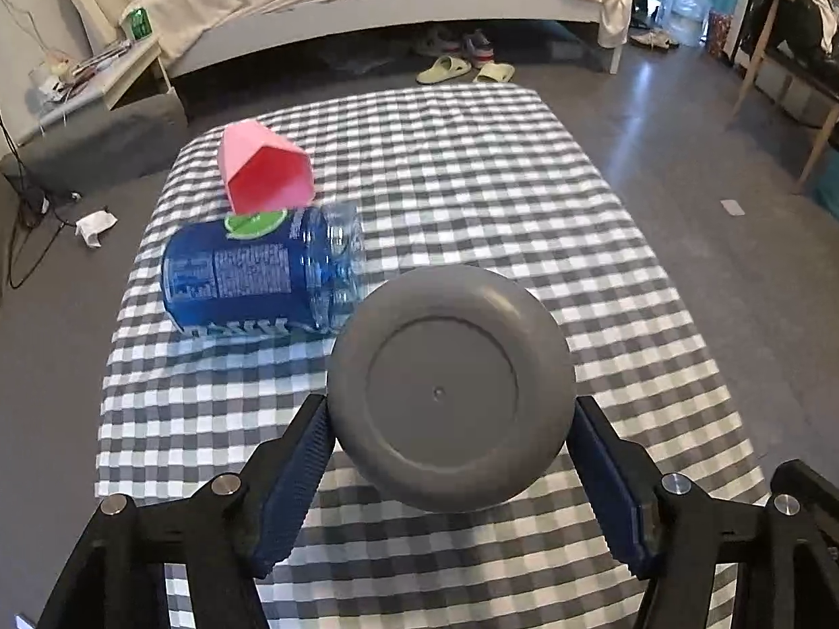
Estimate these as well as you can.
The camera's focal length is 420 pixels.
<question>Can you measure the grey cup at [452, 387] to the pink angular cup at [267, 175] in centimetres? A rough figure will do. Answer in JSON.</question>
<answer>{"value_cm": 22}</answer>
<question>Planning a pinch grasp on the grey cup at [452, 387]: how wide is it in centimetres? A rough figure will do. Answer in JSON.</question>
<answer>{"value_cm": 6}</answer>
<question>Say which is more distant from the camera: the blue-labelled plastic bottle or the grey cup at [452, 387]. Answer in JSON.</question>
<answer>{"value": "blue-labelled plastic bottle"}</answer>
